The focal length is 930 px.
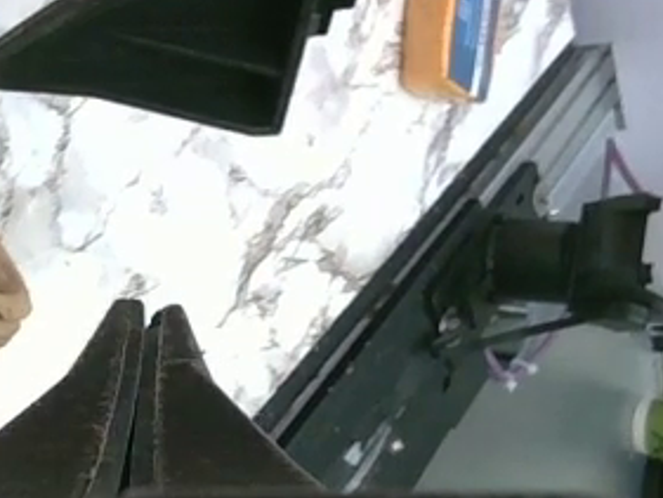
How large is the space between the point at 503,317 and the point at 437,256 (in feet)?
0.296

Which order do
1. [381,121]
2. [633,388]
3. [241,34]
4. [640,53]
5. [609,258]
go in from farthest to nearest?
[633,388] → [640,53] → [609,258] → [381,121] → [241,34]

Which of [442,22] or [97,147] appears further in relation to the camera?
[442,22]

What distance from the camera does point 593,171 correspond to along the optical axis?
92.7 centimetres

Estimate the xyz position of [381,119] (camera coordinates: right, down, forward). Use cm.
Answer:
(3.1, -8.4, 60.6)

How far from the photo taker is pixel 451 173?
27.26 inches

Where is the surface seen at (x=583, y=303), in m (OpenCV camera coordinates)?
(0.169, 0.036, 0.665)

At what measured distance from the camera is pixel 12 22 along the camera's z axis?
1.188ft

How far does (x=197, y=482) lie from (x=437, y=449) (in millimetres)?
629

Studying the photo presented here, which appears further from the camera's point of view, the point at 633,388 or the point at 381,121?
the point at 633,388

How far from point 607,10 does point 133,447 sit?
893mm

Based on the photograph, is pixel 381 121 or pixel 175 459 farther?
pixel 381 121

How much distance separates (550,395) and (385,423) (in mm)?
277

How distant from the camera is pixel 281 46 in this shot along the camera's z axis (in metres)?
0.237

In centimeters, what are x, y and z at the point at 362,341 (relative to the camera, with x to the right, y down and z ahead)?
(1.8, 5.9, 60.8)

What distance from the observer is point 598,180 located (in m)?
0.935

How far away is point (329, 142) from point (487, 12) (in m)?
0.173

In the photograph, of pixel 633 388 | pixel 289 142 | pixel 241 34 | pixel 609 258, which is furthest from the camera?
pixel 633 388

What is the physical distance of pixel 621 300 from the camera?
63.9cm

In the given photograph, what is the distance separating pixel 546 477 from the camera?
2.822 feet

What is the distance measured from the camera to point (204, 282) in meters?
0.471

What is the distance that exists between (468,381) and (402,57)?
0.253 metres

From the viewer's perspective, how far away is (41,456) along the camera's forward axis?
3.24 inches
